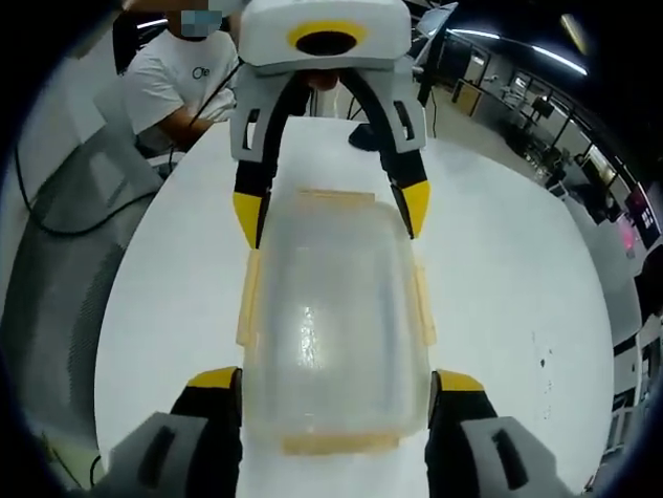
> How far away does point (468, 361) sit from the point where this was shot?
Options: 67.3 centimeters | 9.2 centimeters | 17.9 centimeters | 34.7 centimeters
17.9 centimeters
> How far away does point (275, 163) sit from the point where this was shot?
Options: 14.3 centimeters | 31.7 centimeters | 9.6 centimeters | 21.3 centimeters
14.3 centimeters
> How far away does point (346, 352) sit from the point where this was shot?
Options: 22.5 centimeters | 14.8 centimeters
14.8 centimeters
> How far away does point (325, 338) sit from the point where this was shot?
Options: 7.1 centimeters | 15.5 centimeters | 72.5 centimeters | 33.5 centimeters
15.5 centimeters
> How far away does point (291, 79) sit from the point where this was shot?
Options: 10.2 centimeters | 5.4 centimeters
10.2 centimeters
> How far away does point (406, 394) sit from the point where this was shot?
Options: 34.6 centimeters | 21.0 centimeters | 12.7 centimeters
12.7 centimeters
